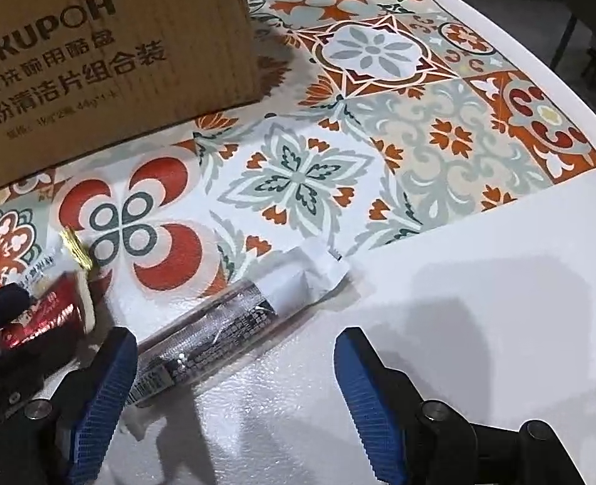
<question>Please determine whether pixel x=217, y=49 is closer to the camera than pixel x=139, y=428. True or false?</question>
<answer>false</answer>
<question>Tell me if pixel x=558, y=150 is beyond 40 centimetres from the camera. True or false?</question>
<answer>false</answer>
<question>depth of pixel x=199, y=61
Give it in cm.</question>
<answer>18.5 centimetres</answer>
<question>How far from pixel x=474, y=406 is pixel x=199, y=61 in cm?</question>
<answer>20.8 centimetres</answer>
